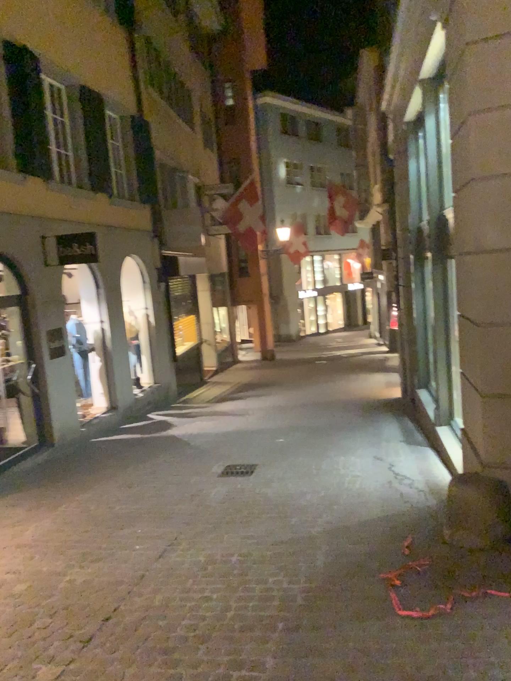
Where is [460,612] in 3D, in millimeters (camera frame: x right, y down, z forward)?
(1046, 1416, 2871)

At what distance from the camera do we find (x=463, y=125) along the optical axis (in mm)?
3633

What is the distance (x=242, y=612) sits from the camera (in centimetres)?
314

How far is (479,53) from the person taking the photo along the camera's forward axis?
3.45 meters

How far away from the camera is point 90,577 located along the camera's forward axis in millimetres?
3756

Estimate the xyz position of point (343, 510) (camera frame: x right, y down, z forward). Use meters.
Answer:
(0.72, 1.44, 4.57)

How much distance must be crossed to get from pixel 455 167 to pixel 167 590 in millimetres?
3278

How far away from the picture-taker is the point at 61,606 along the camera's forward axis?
3.39 metres

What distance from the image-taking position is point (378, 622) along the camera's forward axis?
287 cm

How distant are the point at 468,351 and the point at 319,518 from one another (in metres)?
1.77

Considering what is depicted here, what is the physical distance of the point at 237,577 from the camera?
3572mm

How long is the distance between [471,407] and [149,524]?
2.68 metres

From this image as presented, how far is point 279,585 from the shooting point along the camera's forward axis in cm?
341

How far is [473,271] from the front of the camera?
11.7 ft

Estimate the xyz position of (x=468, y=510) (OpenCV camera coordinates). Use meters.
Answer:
(1.38, 1.15, 3.64)
